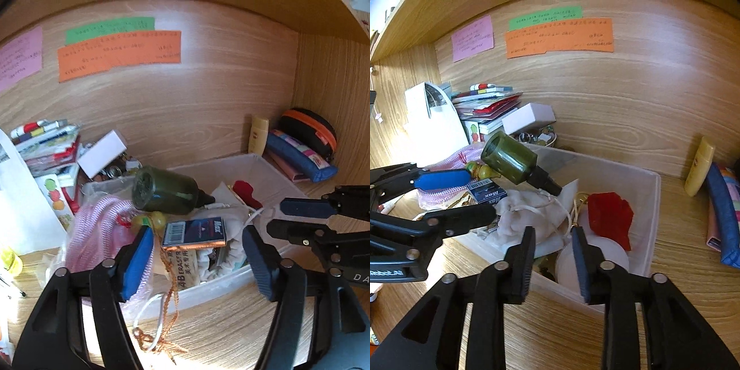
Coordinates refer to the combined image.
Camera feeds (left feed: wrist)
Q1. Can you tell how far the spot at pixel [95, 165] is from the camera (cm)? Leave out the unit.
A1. 22.2

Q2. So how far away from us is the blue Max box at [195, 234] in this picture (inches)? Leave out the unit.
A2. 5.0

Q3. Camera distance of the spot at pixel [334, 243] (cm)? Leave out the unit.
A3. 7.8

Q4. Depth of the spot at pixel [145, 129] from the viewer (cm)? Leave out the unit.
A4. 29.8

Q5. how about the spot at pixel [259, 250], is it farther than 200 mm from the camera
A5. no

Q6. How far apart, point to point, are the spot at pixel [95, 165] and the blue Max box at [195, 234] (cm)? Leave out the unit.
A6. 17.7

